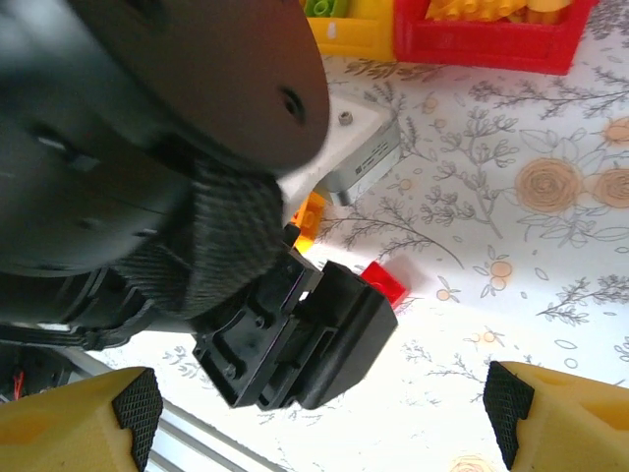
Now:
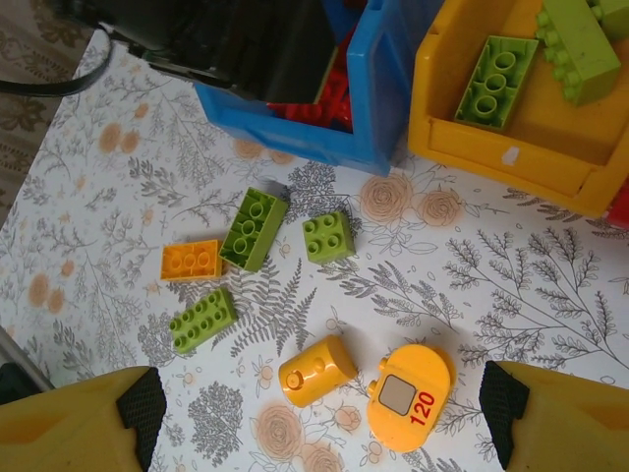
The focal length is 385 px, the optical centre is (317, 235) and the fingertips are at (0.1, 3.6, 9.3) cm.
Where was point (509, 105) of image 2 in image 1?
[334, 4]
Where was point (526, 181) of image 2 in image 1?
[345, 46]
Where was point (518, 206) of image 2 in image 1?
[354, 75]
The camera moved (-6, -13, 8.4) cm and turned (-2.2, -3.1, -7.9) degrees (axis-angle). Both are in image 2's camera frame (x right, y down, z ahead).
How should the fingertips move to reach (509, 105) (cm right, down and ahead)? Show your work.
In image 1: (334, 4)
Lens distortion: small
Without the rotation = (334, 4) rotated by (2.2, 3.1, 7.9) degrees = (389, -12)
Parallax in x = 389 - 509 = -120 px
Pixels from centre = 389 - 317 = 72 px
Depth = (focal length · move right - pixels from centre · move ahead) / parallax = (385 · (-6) - 72 · 8.4) / (-120) = (-2310 - 604.8) / (-120) = -2914.8 / (-120) = 24.3 cm
Right of the camera ≈ 12.3 cm
Down from the camera ≈ -8.3 cm
Offset = (right, down, depth) - fingertips = (12.3, -8.3, 24.3) - (0.1, 3.6, 9.3) = (12.2, -11.9, 15.0) cm
Would the fingertips close on that exact spot? no
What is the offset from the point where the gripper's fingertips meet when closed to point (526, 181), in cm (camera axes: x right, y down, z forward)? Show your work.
In image 1: (345, 46)
Lens distortion: small
Without the rotation = (345, 46) rotated by (2.2, 3.1, 7.9) degrees = (394, 33)
Parallax in y = 33 - 181 = -148 px
Pixels from centre = 33 - 235 = -202 px
Depth = (focal length · move down - pixels from centre · move ahead) / parallax = (385 · (-13) - (-202) · 8.4) / (-148) = (-5005 - (-1696.8)) / (-148) = -3308.2 / (-148) = 22.4 cm
Right of the camera = (x - centre x) · depth / focal length = (526 - 317) · 22.4 / 385 = 12.2 cm
Down from the camera = (y - centre y) · depth / focal length = (181 - 235) · 22.4 / 385 = -3.1 cm
Offset = (right, down, depth) - fingertips = (12.2, -3.1, 22.4) - (0.1, 3.6, 9.3) = (12.1, -6.7, 13.1) cm
Would the fingertips close on that exact spot? no
